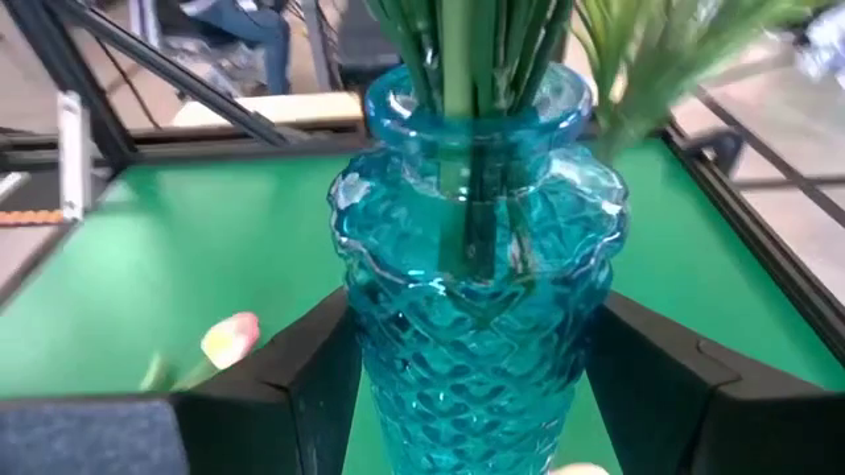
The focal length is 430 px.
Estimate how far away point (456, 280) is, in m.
0.07
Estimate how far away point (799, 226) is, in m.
1.60
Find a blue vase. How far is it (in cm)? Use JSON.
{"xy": [479, 213], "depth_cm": 7.0}
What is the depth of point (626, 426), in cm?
8.2
